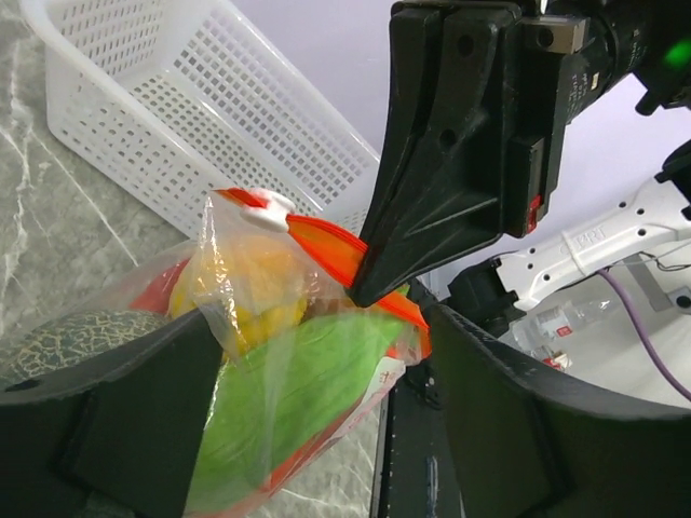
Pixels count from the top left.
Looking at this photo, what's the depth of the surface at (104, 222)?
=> Around 0.336 m.
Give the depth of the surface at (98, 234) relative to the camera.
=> Around 0.326 m.
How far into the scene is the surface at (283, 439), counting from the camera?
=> Around 0.174 m.
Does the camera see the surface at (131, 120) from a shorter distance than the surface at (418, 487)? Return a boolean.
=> True
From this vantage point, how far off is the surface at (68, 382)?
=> Around 0.075 m.
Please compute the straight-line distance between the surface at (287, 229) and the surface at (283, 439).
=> Around 0.087 m.
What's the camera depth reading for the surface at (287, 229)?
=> Around 0.169 m.
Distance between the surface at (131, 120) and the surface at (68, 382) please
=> Around 0.261 m.
